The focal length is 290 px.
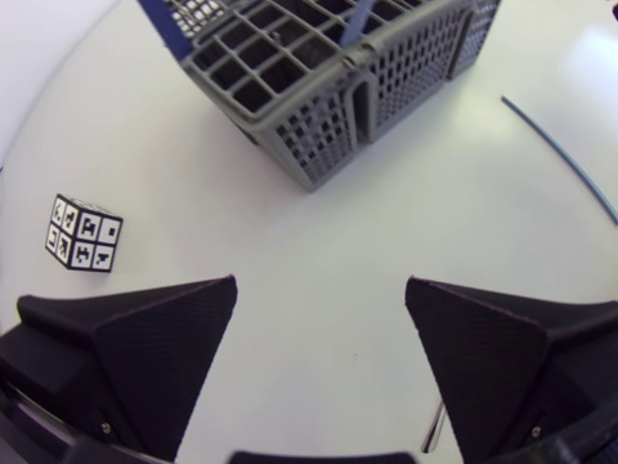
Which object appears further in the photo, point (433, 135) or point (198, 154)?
point (198, 154)

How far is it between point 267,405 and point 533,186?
287 mm

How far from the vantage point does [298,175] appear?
181 millimetres

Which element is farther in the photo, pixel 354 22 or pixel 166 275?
pixel 166 275

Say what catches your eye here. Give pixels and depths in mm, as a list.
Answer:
- marker cube [85, 232]: 214 mm
- basket [321, 89]: 109 mm

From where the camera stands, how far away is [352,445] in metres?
0.194

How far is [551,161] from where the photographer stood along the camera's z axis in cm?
18.6

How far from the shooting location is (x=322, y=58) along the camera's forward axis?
0.366 feet

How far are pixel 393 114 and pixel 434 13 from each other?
0.299 feet

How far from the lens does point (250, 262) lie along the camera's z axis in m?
0.227

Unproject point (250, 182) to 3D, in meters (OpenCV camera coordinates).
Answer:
(-0.049, -0.040, 0.235)

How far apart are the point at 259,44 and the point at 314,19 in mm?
32

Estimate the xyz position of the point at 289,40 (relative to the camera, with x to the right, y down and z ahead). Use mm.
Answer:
(-10, -89, 115)

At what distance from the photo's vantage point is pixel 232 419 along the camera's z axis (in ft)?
0.707

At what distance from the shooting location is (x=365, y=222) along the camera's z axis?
0.214m

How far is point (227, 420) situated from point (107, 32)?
596 millimetres

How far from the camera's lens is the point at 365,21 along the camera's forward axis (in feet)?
0.323
